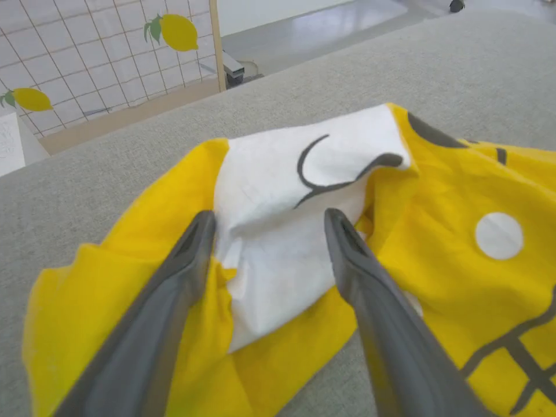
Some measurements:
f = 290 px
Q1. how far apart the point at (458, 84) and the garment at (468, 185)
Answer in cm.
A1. Roughly 18.9 cm in a straight line.

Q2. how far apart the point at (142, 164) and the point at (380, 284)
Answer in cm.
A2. Roughly 16.2 cm in a straight line.

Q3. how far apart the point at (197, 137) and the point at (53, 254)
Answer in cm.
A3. Roughly 11.3 cm in a straight line.

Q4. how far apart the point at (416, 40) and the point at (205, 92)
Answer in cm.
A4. Roughly 54.6 cm in a straight line.

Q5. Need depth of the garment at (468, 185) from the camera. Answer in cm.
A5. The camera is 12.8 cm from the garment at (468, 185).

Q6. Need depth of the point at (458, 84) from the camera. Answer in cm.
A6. I'd estimate 26.2 cm.

